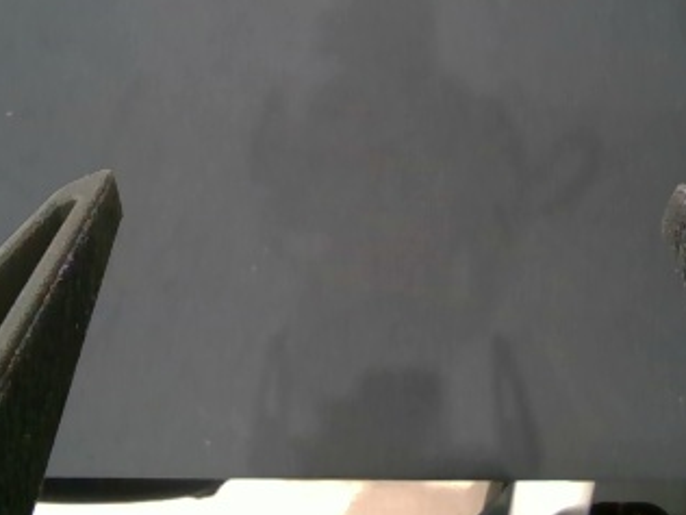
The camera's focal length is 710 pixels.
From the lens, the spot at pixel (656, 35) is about 35.0cm away.
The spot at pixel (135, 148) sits 36.1cm from the camera.
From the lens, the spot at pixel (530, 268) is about 34.2cm away.
